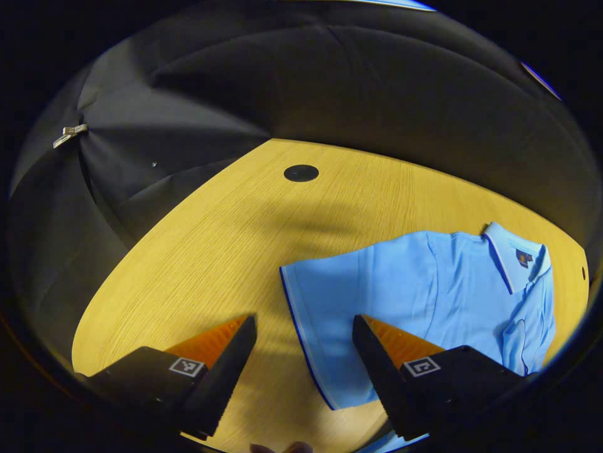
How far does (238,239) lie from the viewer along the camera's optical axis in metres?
0.215

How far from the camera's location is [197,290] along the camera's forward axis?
172 mm

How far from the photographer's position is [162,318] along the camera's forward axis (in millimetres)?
146

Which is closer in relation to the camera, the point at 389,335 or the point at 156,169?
the point at 389,335

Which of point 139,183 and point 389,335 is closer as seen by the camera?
point 389,335

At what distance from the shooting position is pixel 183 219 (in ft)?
0.786

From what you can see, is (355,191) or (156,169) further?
(156,169)

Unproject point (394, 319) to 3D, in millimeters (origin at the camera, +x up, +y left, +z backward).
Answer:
(-91, -81, -144)

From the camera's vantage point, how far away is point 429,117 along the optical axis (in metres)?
0.225

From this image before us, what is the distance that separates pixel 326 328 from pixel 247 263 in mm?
104

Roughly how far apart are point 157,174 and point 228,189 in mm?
271

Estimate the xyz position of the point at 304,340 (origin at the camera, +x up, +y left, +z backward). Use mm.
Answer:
(-104, -2, -138)

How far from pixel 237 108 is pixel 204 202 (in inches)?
9.07

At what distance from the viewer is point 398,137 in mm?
281

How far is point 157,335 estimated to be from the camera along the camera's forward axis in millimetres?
133

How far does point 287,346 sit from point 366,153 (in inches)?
13.98

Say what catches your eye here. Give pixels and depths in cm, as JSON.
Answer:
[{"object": "worktop", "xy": [205, 251], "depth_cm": 20.5}, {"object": "sleeve", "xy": [325, 314], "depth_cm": 15.3}]

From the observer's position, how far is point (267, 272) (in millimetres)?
187
